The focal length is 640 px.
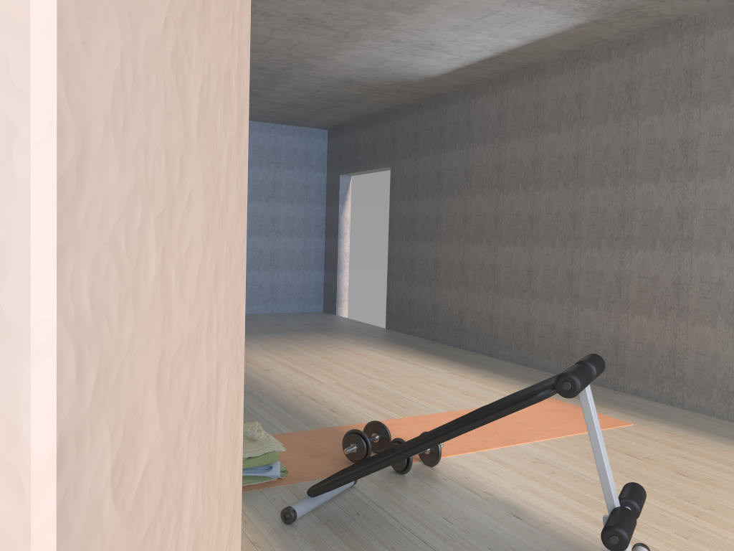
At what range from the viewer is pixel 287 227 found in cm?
943

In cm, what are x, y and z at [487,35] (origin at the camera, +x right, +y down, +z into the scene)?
(95, -189, 500)

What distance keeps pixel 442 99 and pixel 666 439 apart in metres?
4.48

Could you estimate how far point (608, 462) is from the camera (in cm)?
215

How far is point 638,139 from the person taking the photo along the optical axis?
15.9 ft

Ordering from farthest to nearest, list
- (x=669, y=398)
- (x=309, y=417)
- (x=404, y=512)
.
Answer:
(x=669, y=398), (x=309, y=417), (x=404, y=512)

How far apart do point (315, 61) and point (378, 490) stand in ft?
13.9

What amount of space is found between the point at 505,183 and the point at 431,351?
6.07ft

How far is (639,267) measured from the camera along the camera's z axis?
484cm

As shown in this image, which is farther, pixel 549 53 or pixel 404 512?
pixel 549 53

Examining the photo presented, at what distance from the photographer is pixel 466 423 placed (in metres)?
2.21

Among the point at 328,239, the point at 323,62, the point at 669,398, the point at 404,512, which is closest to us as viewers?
the point at 404,512

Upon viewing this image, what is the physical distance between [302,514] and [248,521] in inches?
8.6

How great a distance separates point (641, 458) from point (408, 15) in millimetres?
3319

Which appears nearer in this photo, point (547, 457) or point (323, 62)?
point (547, 457)

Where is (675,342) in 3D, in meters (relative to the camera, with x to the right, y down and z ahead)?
(2.22, 0.48, 4.58)

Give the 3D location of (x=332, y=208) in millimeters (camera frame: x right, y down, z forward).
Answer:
(-521, -1004, 9519)

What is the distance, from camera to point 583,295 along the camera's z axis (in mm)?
5318

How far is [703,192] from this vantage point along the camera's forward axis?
14.4 ft

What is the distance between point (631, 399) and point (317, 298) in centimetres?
572

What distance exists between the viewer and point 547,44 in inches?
204

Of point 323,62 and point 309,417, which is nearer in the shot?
point 309,417

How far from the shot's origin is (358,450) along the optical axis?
126 inches
